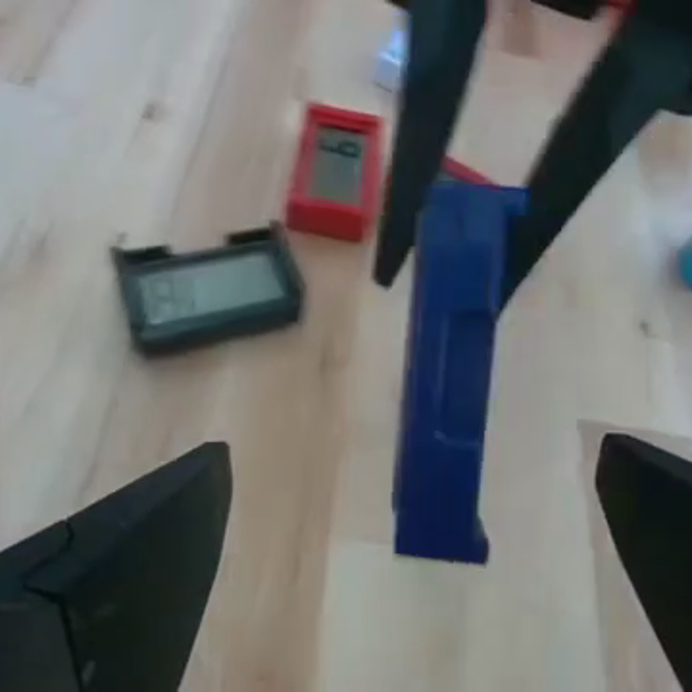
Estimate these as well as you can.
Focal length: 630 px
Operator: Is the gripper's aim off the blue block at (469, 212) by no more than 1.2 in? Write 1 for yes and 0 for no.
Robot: 0
